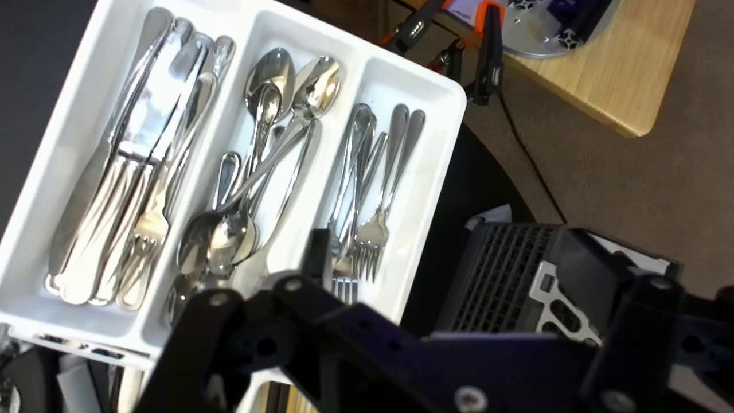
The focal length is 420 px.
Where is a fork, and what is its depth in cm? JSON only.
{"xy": [373, 234], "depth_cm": 38.2}
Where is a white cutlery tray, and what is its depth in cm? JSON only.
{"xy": [386, 81], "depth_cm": 37.8}
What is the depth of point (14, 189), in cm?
31.8
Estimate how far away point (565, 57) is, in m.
0.479
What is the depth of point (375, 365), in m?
0.080
